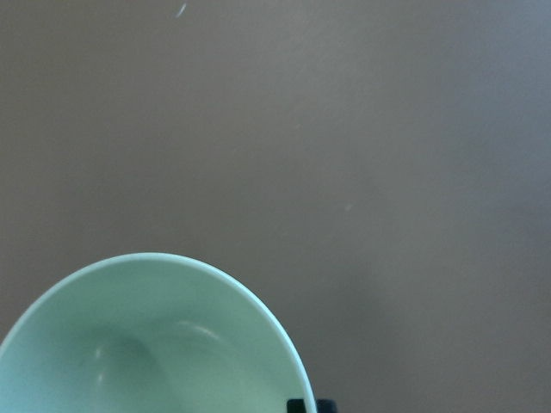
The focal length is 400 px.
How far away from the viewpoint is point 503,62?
0.242m

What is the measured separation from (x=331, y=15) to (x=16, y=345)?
10.04 inches

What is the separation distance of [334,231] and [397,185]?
0.151 feet

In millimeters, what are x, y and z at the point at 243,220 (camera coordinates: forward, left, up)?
(241, 20, -9)

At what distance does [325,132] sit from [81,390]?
0.188 metres

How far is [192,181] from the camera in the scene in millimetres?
251

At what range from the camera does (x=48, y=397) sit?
6.69 inches

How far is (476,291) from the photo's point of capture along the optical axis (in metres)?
0.215

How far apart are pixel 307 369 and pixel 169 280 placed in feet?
0.304

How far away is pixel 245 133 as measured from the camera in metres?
0.253

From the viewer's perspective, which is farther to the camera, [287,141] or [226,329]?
[287,141]

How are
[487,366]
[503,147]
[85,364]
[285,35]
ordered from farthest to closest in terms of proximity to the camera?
[285,35]
[503,147]
[487,366]
[85,364]

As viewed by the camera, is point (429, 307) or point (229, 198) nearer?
point (429, 307)

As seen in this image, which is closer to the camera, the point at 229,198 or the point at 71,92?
the point at 229,198

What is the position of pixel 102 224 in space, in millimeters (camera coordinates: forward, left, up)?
(252, 110, -12)

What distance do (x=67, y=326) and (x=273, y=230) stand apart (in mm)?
116

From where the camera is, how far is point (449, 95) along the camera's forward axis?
242mm

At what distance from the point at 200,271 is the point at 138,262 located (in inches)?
1.20

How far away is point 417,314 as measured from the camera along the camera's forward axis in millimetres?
216

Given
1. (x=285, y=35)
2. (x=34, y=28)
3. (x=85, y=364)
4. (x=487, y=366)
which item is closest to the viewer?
(x=85, y=364)

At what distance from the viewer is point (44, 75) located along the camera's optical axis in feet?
0.929

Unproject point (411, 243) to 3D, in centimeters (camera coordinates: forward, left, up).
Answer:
(22.5, -7.6, -2.2)

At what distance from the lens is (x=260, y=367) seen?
0.194 meters
